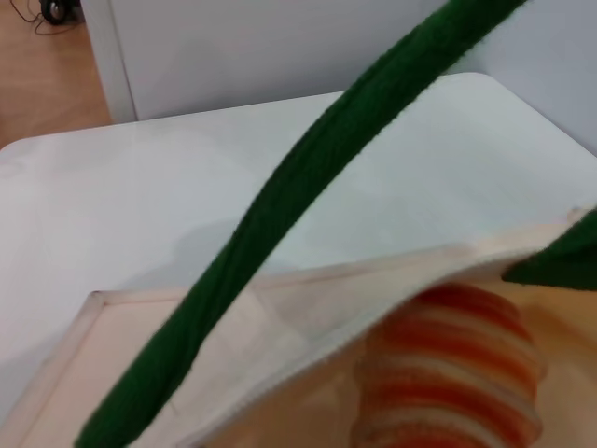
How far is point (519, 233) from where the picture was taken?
1.486ft

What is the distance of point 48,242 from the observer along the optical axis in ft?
1.553

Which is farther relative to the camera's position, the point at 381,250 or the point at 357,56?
the point at 357,56

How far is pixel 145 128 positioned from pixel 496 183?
0.380 m

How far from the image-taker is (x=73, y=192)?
53.4 centimetres

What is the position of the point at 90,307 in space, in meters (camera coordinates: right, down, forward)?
(-0.154, 0.059, 0.409)

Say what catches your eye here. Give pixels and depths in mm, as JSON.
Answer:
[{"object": "white panel", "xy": [281, 48], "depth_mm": 675}]

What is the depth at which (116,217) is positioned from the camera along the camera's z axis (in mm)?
496

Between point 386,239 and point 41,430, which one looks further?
point 386,239

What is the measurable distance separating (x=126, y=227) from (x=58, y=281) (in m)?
0.074

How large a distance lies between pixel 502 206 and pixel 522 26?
0.263 m

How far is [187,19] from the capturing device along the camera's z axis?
0.621 m

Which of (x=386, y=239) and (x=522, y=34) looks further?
(x=522, y=34)

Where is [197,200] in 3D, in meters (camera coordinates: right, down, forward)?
(-0.097, -0.023, 0.510)

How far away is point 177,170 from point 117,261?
13.9 centimetres

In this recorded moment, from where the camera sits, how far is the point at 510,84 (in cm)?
68.0

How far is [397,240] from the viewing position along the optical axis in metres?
0.458

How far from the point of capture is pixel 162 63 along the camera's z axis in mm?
641
